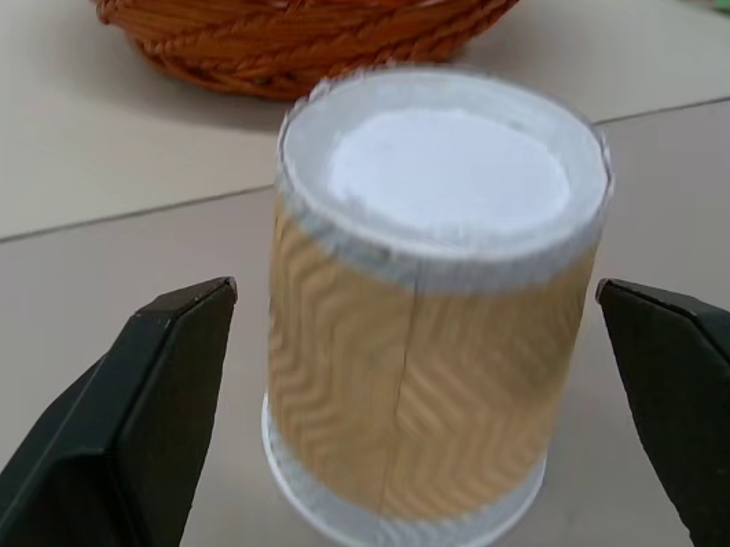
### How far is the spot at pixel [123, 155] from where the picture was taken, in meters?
roughly 0.219 metres

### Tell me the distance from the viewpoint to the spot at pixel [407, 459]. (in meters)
roughly 0.096 metres

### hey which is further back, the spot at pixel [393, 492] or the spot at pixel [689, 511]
the spot at pixel [393, 492]

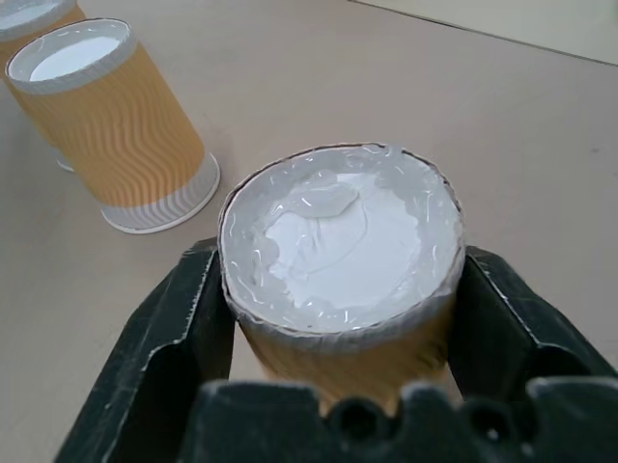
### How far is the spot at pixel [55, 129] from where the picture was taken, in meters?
roughly 0.170 metres

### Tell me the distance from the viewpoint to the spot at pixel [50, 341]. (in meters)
roughly 0.173 metres

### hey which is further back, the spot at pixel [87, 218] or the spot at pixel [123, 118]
the spot at pixel [87, 218]

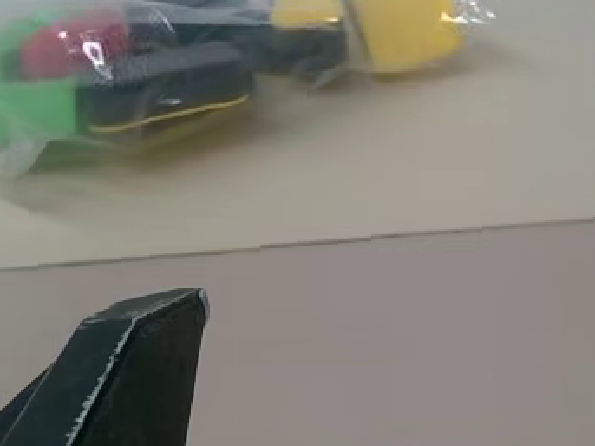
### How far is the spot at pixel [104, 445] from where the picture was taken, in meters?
roughly 0.063 metres

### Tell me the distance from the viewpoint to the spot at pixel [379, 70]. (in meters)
roughly 0.360 metres

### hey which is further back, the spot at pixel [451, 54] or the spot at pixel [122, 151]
the spot at pixel [451, 54]

